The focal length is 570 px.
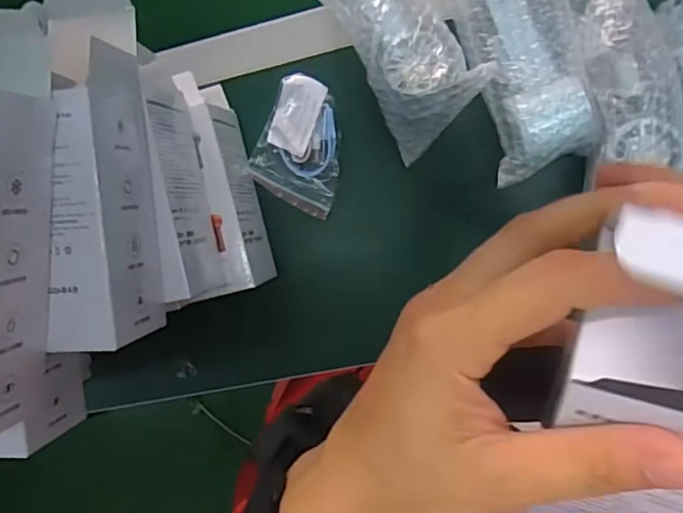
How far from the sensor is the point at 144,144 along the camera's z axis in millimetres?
403

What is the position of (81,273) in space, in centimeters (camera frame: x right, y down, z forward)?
(-16.4, 1.1, 35.7)

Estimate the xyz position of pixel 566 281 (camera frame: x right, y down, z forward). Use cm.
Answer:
(7.0, 0.8, 17.6)

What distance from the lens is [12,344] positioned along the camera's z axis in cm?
33.1

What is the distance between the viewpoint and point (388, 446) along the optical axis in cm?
19.4

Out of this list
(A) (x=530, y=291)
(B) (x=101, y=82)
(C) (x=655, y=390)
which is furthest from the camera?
(B) (x=101, y=82)

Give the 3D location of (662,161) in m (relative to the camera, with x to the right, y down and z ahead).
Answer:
(0.241, -0.071, 0.425)

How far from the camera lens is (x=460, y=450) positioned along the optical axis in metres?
0.18

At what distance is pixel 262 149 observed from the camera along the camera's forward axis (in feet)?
1.75

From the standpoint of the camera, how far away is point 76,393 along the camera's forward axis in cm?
43.2

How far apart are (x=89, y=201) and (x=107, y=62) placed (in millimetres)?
89

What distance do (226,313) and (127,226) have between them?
8.32 inches

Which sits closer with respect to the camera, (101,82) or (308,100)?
(101,82)

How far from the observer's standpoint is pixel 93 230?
35.0cm

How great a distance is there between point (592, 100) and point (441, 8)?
0.15 metres

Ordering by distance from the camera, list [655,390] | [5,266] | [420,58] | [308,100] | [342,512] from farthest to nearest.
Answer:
[308,100], [420,58], [5,266], [342,512], [655,390]

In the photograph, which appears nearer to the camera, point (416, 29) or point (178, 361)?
point (416, 29)

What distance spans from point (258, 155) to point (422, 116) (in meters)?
0.16

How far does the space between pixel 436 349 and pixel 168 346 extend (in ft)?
1.50

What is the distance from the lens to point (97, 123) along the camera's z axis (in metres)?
0.35

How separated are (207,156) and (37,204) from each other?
0.17m

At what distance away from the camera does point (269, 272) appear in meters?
0.54

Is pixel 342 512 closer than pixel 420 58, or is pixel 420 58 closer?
pixel 342 512
